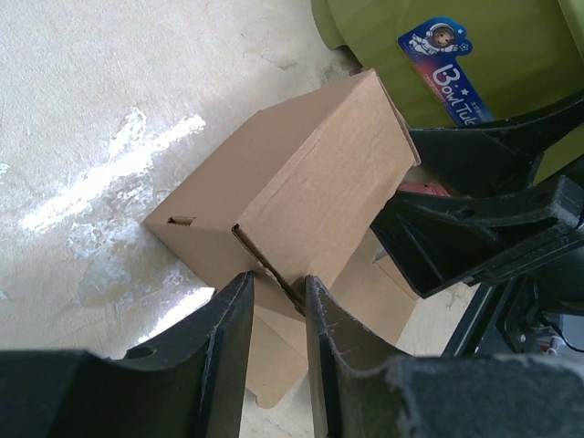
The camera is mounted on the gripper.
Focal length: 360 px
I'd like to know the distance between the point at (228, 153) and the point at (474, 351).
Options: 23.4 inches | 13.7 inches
13.7 inches
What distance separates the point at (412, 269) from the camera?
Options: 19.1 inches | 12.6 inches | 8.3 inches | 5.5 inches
8.3 inches
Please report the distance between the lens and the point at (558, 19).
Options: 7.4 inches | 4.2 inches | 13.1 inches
7.4 inches
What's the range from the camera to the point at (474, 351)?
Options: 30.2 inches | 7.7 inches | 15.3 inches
15.3 inches
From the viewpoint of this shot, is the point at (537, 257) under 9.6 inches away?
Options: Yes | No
Yes
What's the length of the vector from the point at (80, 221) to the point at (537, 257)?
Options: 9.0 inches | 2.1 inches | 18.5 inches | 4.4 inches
9.0 inches
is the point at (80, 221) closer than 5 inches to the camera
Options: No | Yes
No
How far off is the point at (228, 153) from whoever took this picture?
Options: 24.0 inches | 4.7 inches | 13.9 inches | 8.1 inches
8.1 inches
